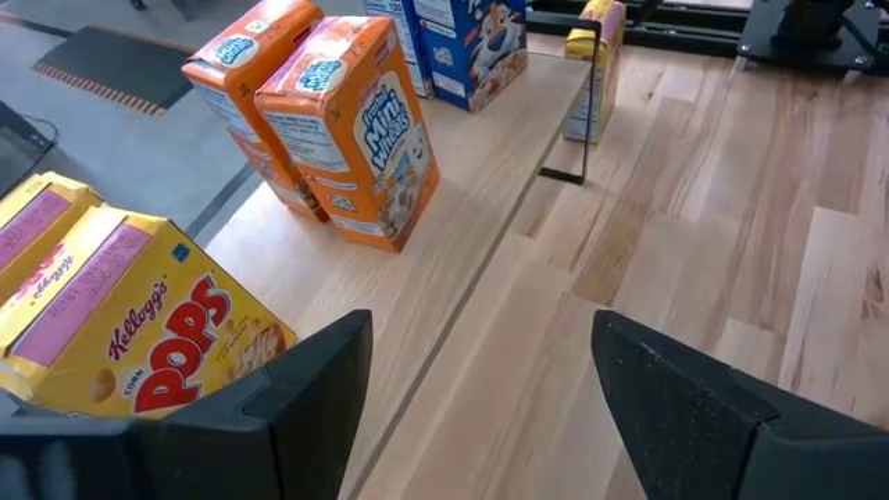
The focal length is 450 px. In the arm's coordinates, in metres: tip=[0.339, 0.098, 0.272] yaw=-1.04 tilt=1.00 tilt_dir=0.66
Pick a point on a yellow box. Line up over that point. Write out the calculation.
Yellow box: pixel (125, 327)
Going straight down, the gripper lands: below the image
Offset right in the image ≈ -0.147 m
Offset up in the image ≈ 0.032 m
Image right, in the arm's axes = (cos(yaw), sin(yaw)) = (cos(-1.04), sin(-1.04)) = (0.506, -0.862)
Image up, in the arm's axes = (-sin(yaw), cos(yaw)) = (0.862, 0.506)
Move = offset right × image right + offset up × image up = -0.147 × (0.506, -0.862) + 0.032 × (0.862, 0.506) = (-0.047, 0.143) m
New position = tip + move = (0.339, 0.098) + (-0.047, 0.143) = (0.292, 0.241) m
Length of the move = √((-0.047)² + 0.143²) = 0.151 m
Lined up before the move (within 0.02 m)? 0.151 ≥ 0.02, so no
